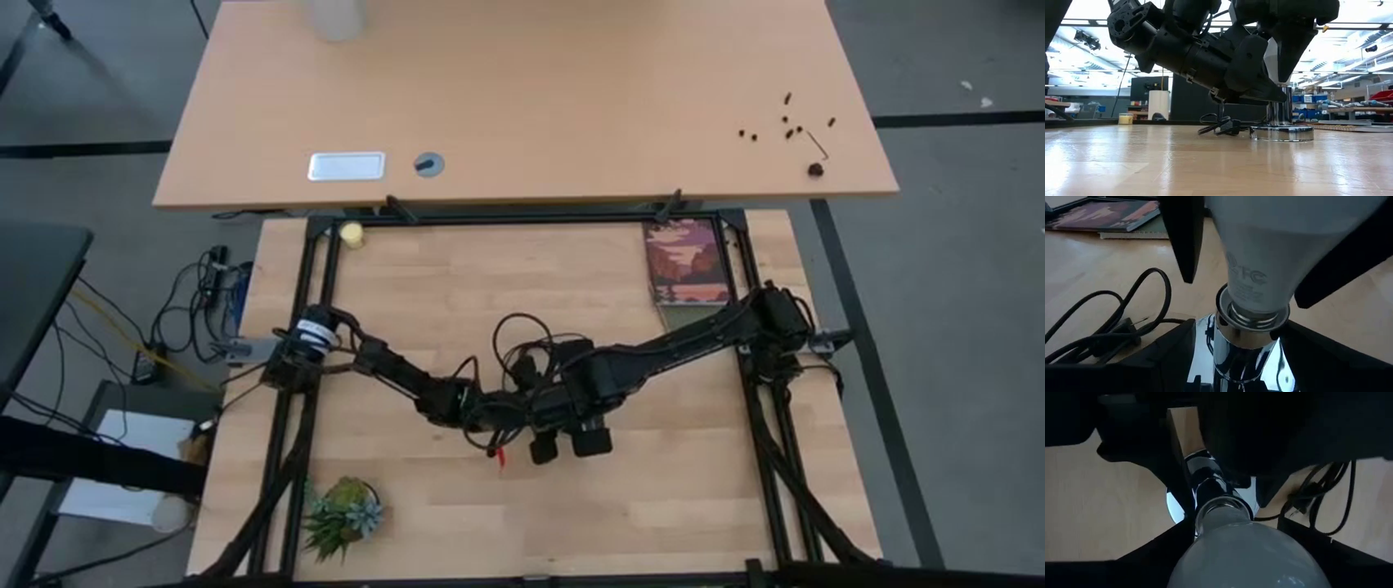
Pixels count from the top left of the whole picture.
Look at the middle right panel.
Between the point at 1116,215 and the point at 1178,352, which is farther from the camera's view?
the point at 1116,215

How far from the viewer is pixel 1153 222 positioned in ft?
1.14

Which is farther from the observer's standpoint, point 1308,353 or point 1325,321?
point 1325,321

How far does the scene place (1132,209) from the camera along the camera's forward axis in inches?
14.86

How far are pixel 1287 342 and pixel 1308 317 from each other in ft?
0.37

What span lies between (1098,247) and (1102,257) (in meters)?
0.04

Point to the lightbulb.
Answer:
(1273, 245)

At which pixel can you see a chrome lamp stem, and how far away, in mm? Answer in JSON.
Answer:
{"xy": [1239, 359], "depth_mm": 108}

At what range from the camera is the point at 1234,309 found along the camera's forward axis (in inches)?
3.38

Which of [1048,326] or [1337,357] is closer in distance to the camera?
[1337,357]

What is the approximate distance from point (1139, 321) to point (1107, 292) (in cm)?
6.1

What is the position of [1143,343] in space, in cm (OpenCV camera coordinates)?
(-7.4, 4.6, 16.8)

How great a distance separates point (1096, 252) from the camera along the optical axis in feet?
0.94

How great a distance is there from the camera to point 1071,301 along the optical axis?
203 millimetres

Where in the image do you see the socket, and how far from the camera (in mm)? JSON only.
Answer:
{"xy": [1243, 338], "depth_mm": 91}

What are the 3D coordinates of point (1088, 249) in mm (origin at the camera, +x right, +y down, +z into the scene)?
(-219, -76, 289)

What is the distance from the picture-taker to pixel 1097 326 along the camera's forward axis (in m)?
0.18

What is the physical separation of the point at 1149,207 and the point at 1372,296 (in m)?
0.42

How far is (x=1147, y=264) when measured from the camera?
261 millimetres

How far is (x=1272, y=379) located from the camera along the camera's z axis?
0.456 ft
